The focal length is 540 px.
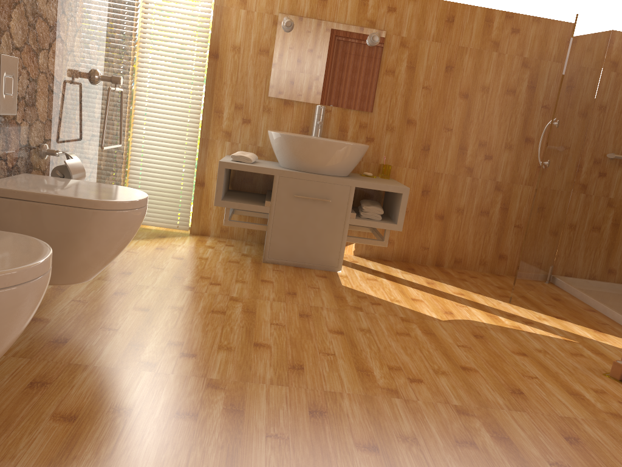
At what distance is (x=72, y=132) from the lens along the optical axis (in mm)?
2532

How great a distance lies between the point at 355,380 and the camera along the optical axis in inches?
75.5

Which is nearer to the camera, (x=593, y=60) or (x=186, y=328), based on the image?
(x=186, y=328)

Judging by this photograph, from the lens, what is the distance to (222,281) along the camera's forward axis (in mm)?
2789

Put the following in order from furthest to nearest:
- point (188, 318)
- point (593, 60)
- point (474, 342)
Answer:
1. point (593, 60)
2. point (474, 342)
3. point (188, 318)

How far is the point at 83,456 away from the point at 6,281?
54 cm

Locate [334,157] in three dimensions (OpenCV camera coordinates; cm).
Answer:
(14, -44, 315)

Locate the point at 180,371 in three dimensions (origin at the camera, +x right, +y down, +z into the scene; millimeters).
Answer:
(-435, 459, 1789)

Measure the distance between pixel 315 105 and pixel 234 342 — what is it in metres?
1.98

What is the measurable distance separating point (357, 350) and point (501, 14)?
2.54 m

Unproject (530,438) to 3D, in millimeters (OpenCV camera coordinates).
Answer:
(694, 648, 1703)

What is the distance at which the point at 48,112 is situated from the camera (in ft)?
7.33

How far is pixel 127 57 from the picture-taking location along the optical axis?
3253mm

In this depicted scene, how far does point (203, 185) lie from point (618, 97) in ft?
9.47

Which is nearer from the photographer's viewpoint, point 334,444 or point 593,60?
point 334,444

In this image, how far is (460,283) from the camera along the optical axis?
3465 mm

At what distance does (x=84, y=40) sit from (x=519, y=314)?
2.65 meters

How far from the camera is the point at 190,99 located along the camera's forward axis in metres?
3.65

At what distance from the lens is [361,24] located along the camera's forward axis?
347 cm

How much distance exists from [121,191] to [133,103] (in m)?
1.70

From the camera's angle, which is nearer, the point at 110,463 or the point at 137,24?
the point at 110,463

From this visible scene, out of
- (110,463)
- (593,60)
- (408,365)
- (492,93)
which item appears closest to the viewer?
(110,463)

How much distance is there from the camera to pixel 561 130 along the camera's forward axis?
309 cm
